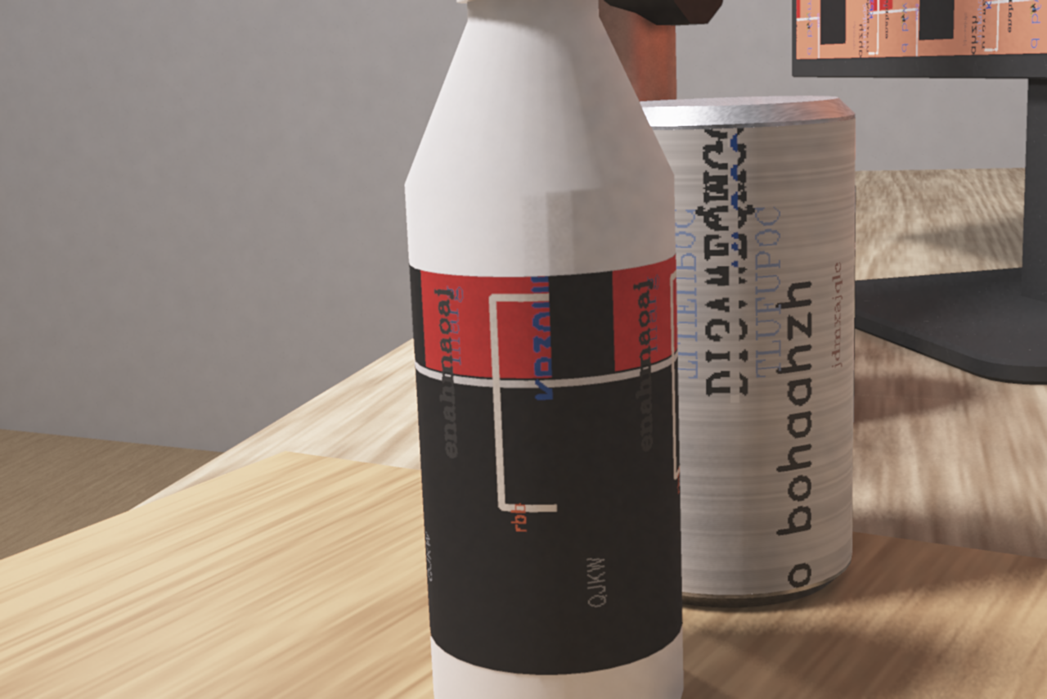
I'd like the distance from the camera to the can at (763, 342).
~32.8 cm.

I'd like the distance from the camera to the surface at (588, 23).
~27.0 cm.

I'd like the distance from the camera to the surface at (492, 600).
~27.7 cm.

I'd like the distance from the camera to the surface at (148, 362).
~379.5 cm.

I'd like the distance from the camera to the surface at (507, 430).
~26.8 cm.

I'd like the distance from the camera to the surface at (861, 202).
~123.8 cm.

